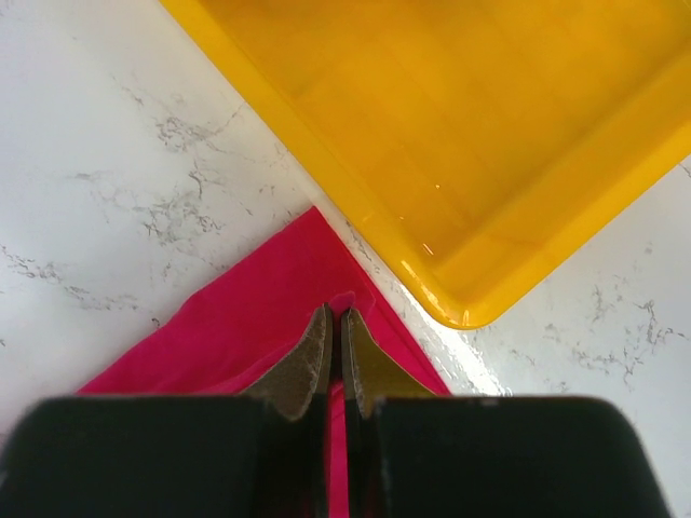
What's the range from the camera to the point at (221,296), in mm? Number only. 224
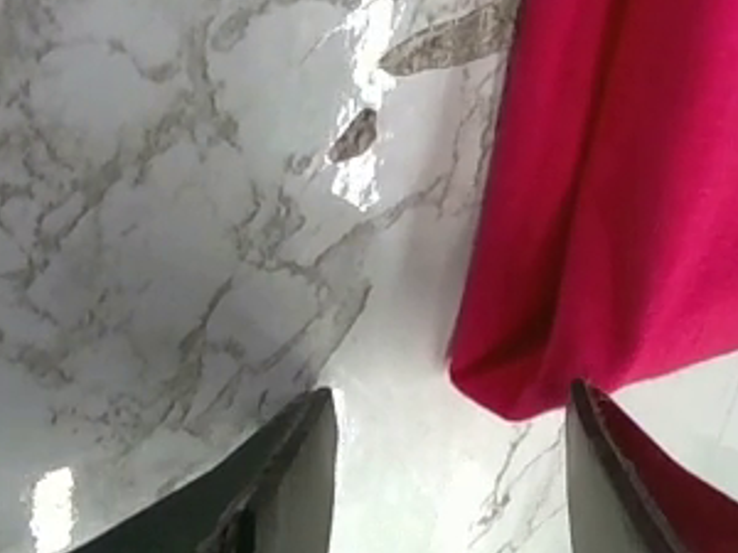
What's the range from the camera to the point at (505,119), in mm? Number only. 146
